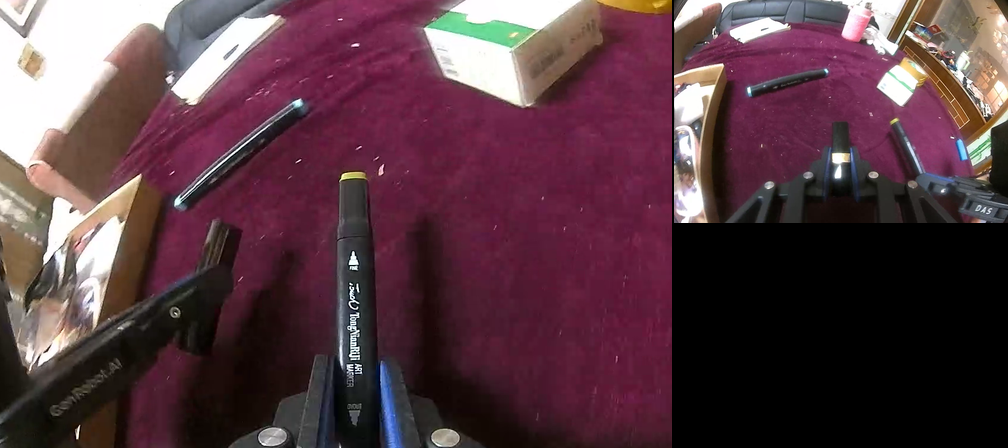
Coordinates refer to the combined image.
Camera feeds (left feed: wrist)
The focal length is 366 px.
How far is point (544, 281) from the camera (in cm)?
14.1
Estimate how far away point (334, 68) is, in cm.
30.4
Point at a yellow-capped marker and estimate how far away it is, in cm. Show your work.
Location: (356, 314)
Opposite edges: (336, 359), (378, 359)
Size in pixels = 378 − 336 = 42 px
Real size ≈ 1.4 cm
Distance from the camera = focal length × real size / size in pixels = 366 × 1.4 / 42 = 12.2 cm
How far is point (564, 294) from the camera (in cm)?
13.4
